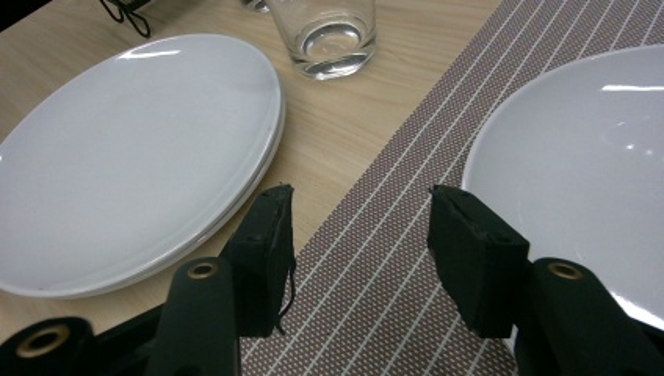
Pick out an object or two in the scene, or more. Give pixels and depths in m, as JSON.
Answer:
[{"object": "large white plate", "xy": [133, 148], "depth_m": 0.234}, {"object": "striped placemat", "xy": [376, 267], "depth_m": 0.159}]

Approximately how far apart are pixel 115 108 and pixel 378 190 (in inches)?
8.50

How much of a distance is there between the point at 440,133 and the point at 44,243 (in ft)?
0.78

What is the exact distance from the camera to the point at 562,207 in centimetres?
15.1

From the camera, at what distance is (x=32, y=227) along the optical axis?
20.3 centimetres

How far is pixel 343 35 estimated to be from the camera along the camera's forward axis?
21.1 centimetres

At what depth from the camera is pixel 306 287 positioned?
16.0 centimetres

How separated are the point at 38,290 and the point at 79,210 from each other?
63mm

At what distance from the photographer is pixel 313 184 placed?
0.19 metres

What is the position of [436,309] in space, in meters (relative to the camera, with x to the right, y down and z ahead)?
(0.044, 0.052, 0.143)

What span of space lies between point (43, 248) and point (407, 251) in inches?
7.98

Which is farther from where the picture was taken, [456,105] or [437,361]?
[456,105]

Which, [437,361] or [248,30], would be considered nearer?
[437,361]

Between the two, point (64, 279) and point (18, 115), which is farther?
point (18, 115)

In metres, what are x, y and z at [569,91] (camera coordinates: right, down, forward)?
(0.122, -0.049, 0.173)

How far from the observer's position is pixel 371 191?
18.1cm

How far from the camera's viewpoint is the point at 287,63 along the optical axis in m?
0.26

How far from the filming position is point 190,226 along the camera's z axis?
0.536ft
